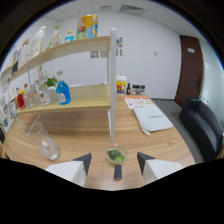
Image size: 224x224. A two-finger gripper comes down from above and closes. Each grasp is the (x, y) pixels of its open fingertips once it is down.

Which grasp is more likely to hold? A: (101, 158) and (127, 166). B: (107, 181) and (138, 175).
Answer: A

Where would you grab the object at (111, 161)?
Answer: [[101, 159], [128, 166]]

